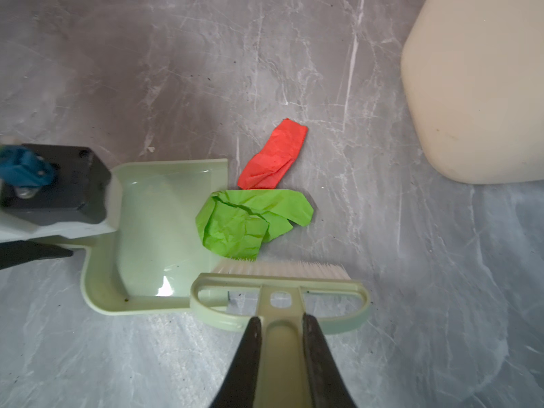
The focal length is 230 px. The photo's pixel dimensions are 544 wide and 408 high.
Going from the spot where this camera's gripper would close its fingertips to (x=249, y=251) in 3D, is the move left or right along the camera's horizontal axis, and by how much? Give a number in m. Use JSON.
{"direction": "left", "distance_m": 0.024}

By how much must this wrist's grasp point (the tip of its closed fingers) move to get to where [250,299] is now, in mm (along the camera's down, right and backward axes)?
(31, -22, -111)

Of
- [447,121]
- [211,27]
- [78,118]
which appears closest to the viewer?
[447,121]

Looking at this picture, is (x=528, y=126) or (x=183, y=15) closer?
(x=528, y=126)

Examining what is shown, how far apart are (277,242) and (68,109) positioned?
0.27 meters

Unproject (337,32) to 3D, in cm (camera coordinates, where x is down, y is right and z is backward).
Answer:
(-20.3, 8.3, -28.0)

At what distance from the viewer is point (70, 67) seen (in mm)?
278

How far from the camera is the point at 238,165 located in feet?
0.78

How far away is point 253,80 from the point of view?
265 mm

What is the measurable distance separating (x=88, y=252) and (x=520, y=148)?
0.33 m

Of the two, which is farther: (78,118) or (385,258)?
(78,118)

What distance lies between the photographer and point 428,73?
8.01 inches

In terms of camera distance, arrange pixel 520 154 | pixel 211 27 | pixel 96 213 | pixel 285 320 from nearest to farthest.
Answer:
pixel 285 320
pixel 96 213
pixel 520 154
pixel 211 27

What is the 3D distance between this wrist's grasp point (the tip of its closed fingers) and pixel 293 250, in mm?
121

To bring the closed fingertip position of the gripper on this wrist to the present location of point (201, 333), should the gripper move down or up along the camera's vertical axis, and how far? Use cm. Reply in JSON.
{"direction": "down", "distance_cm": 5.6}

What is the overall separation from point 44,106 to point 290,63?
0.929 feet

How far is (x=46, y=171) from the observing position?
0.10 meters

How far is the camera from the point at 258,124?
250mm

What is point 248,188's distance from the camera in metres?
0.23

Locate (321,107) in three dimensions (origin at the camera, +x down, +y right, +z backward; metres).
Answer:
(-0.102, 0.056, -0.253)

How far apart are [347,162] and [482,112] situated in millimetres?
110

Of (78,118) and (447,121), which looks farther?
(78,118)

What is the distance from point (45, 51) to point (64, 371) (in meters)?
0.33

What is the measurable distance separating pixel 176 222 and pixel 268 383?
0.19 metres

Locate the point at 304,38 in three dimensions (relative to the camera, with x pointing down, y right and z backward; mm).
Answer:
(-193, 41, -278)

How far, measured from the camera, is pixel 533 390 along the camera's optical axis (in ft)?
0.59

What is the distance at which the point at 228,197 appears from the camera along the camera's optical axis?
22.4cm
